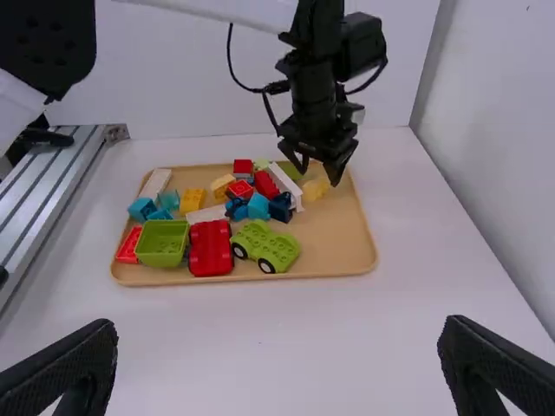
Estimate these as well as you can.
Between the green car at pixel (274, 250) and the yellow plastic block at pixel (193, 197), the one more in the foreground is the green car.
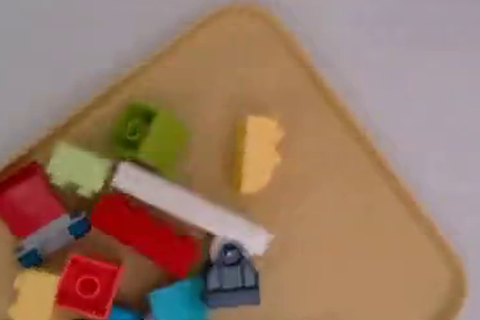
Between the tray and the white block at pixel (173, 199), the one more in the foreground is the white block.
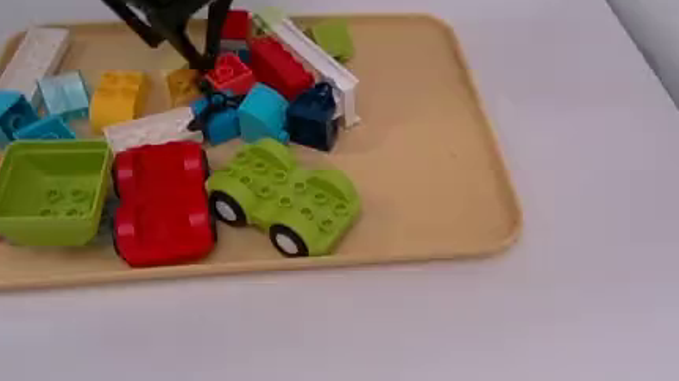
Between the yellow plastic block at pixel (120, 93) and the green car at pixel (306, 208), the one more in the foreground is the green car.
